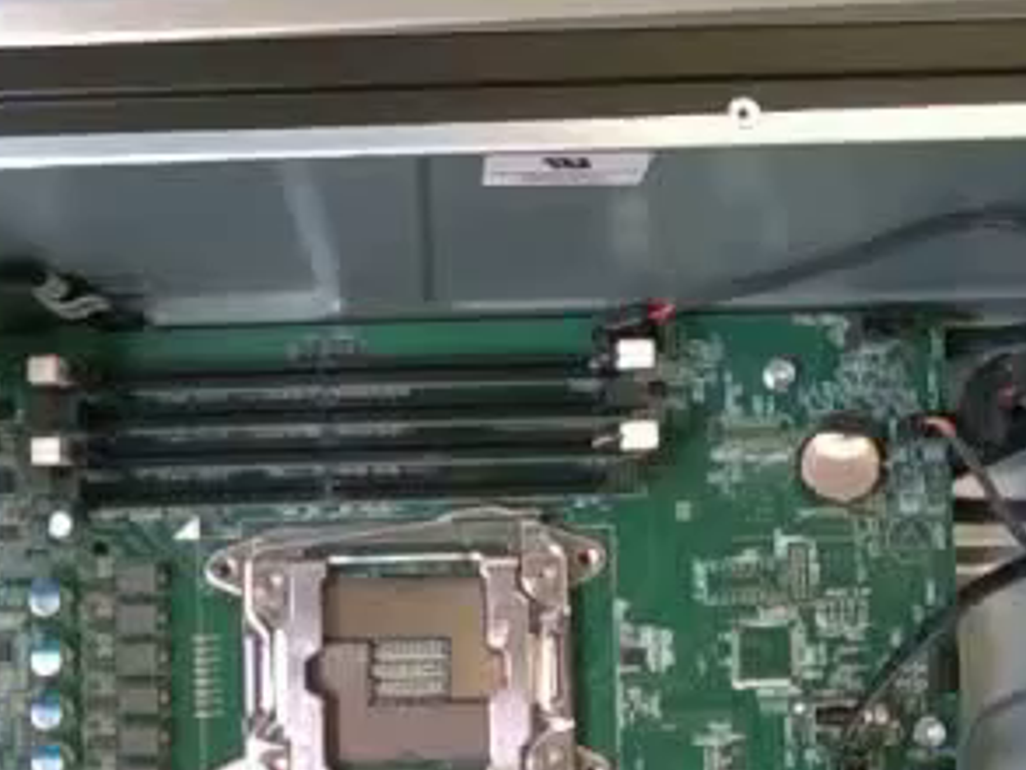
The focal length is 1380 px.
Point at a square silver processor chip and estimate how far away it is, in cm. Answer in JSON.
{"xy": [407, 649], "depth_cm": 35.5}
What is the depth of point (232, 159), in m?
0.213
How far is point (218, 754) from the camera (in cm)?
35.6
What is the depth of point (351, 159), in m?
0.231
